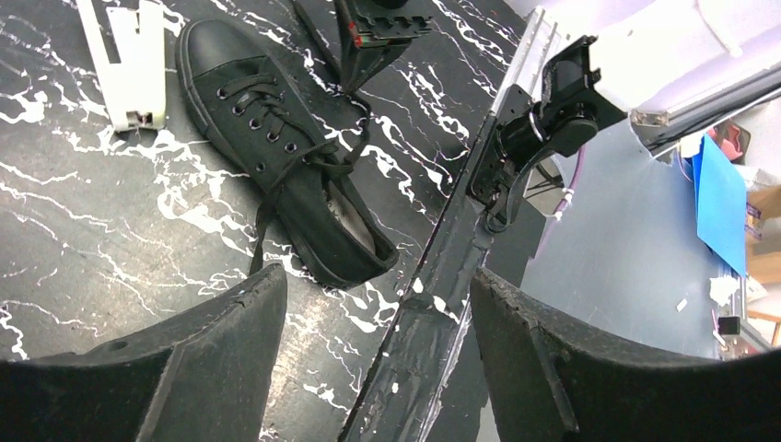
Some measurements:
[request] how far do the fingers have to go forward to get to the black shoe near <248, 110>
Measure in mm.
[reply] 179
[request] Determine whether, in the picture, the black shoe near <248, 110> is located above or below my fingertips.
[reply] above
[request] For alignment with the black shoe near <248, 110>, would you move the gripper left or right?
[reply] left
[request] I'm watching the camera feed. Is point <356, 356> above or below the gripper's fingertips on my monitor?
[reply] below
